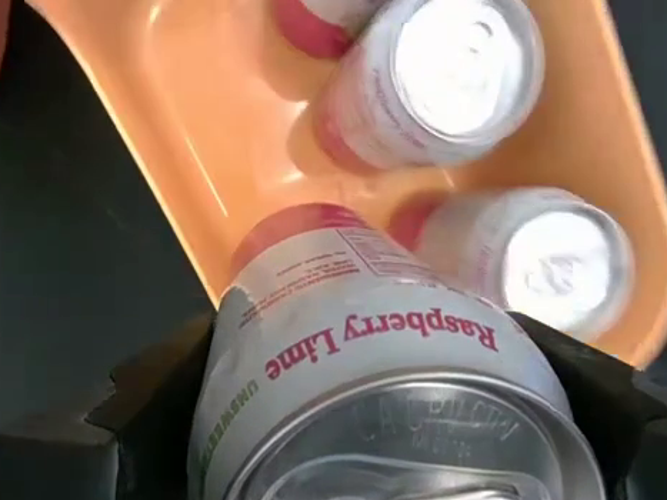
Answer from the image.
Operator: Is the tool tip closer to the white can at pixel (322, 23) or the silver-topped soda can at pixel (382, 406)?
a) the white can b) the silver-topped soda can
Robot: b
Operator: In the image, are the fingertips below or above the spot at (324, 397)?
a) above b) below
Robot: a
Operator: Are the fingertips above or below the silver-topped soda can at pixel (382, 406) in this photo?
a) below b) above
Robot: b
